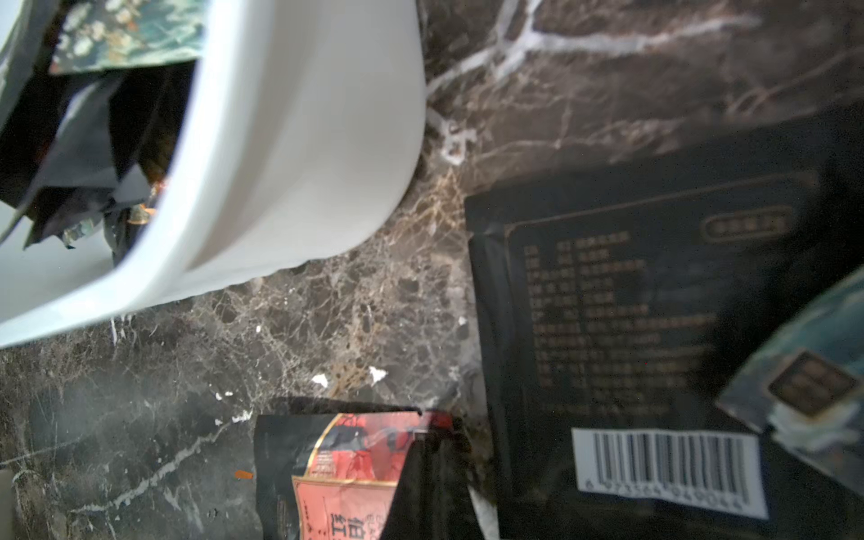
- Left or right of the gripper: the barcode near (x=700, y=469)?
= right
